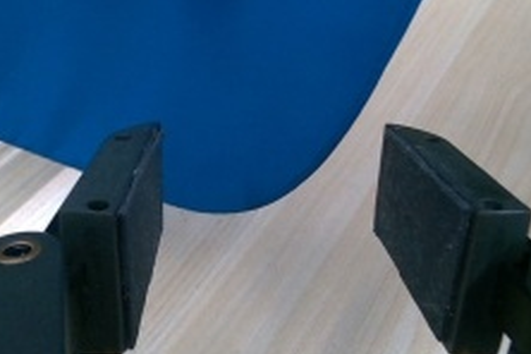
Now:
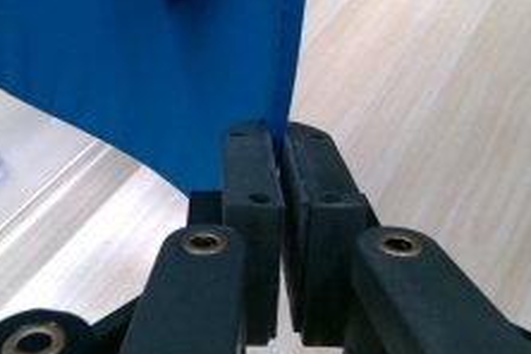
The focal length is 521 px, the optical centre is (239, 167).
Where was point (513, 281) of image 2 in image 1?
hidden
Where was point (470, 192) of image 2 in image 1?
hidden
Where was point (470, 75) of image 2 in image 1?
[469, 71]
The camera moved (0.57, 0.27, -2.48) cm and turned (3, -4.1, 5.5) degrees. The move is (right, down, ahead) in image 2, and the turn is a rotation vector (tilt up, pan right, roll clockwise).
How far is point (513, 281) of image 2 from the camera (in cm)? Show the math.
Same point in image 1: hidden, so can't triangulate
Depth ≈ 20.3 cm
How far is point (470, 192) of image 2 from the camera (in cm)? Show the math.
Same point in image 1: hidden, so can't triangulate
Depth ≈ 23.2 cm
